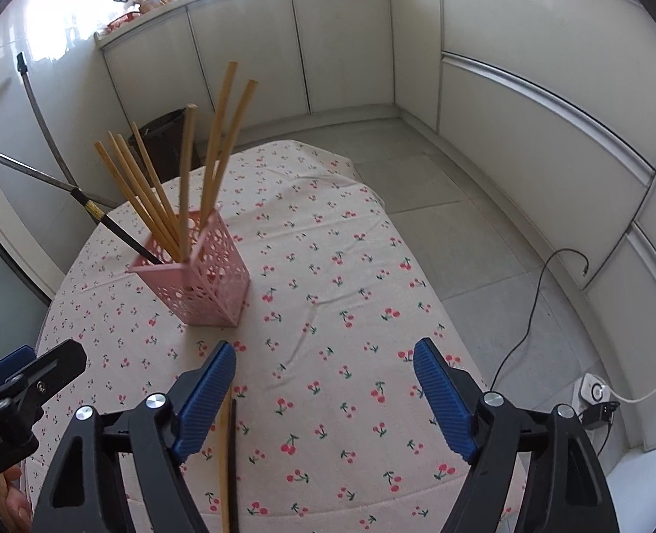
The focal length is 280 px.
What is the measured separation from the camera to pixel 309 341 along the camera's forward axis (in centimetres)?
25.1

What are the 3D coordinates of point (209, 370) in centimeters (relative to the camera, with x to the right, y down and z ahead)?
(-4.3, 3.7, 8.8)

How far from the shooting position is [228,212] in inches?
14.96

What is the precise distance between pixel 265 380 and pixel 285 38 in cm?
117.0

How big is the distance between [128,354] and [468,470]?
14.52 inches

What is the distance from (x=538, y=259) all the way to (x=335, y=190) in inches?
23.30

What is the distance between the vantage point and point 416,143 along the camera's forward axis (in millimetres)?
1022

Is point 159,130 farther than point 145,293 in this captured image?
Yes

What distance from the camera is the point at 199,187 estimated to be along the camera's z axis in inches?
17.72

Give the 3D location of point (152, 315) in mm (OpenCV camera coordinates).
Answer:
(-215, 60, 288)

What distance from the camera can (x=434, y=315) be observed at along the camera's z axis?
0.253m

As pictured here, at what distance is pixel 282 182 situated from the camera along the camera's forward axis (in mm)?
411

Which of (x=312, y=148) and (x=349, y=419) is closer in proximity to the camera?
(x=349, y=419)

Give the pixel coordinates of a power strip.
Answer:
(595, 394)

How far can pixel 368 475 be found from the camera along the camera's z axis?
6.63 inches

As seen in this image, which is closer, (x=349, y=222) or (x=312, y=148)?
(x=349, y=222)

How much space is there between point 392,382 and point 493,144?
71.8 centimetres

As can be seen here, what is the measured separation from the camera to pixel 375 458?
0.581 feet
